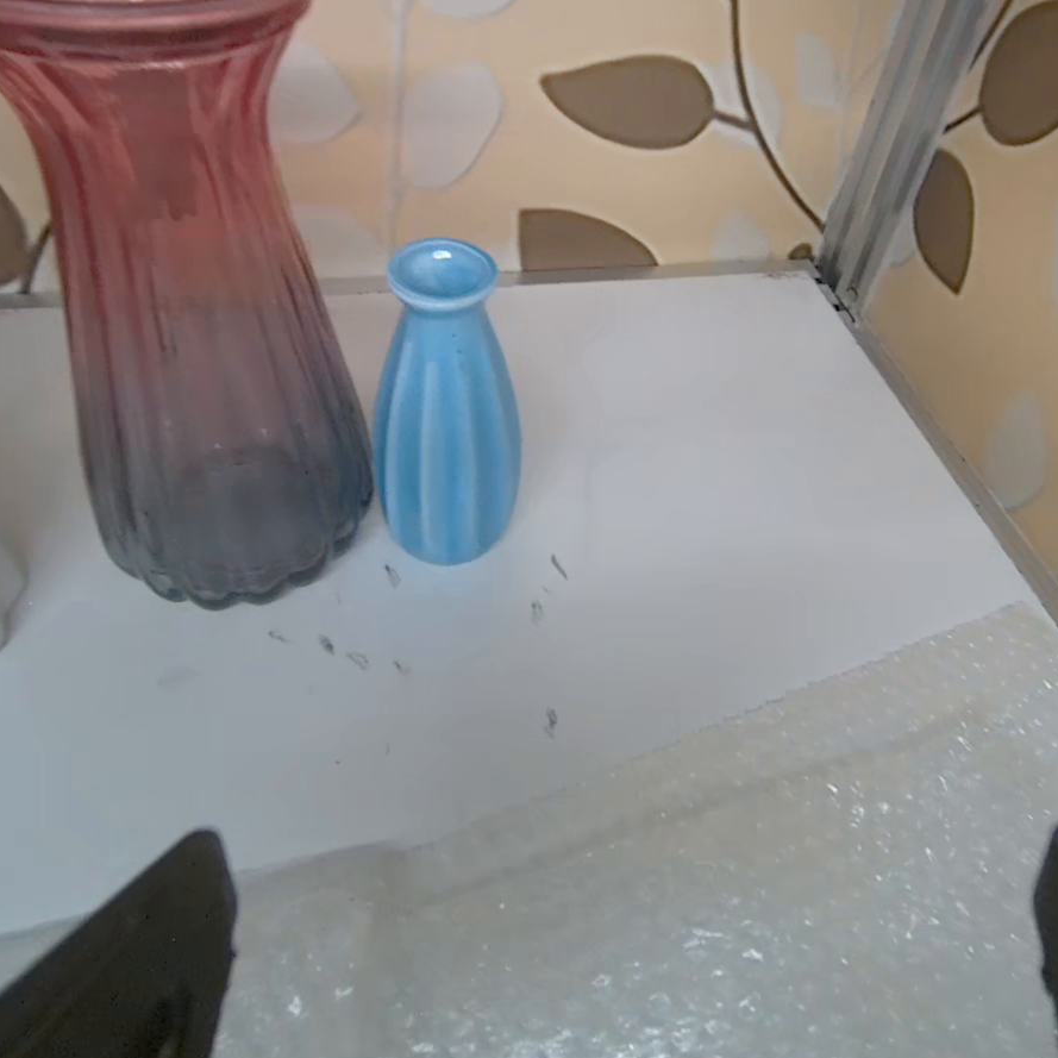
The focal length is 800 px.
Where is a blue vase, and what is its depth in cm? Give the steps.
Pixel: (450, 445)
Edge pixels: (448, 239), (448, 564)
Apparent span = 564 - 239 = 325 px
True span ~ 12.6 cm
Distance from the camera = focal length * true span / apparent span = 800 * 12.6 / 325 = 31.0 cm
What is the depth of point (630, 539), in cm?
38.3
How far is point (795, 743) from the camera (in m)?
0.32
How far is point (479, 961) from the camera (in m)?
0.25
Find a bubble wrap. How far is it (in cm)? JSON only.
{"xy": [719, 951], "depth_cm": 26.3}
